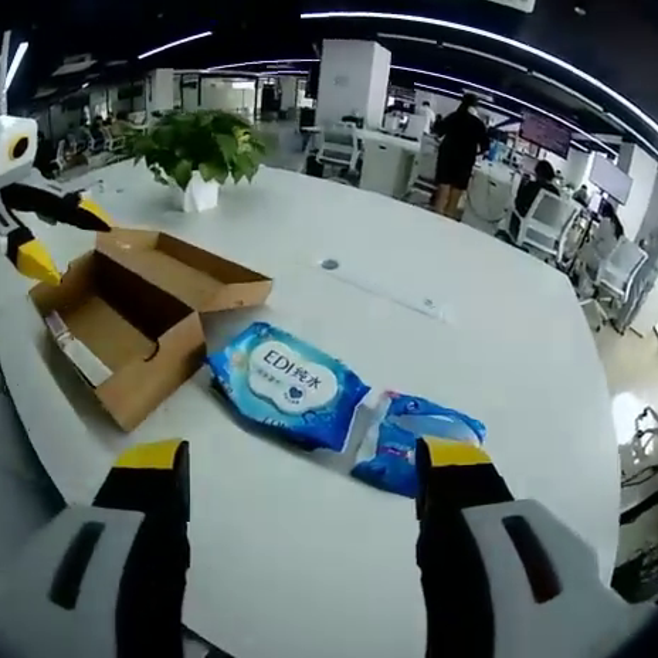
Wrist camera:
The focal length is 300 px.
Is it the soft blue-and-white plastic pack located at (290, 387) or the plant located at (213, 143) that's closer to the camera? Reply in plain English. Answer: Pretty sure it's the soft blue-and-white plastic pack.
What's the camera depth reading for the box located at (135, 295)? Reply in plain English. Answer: That's 411 mm.
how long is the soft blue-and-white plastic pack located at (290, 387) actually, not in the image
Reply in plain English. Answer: close to 170 mm
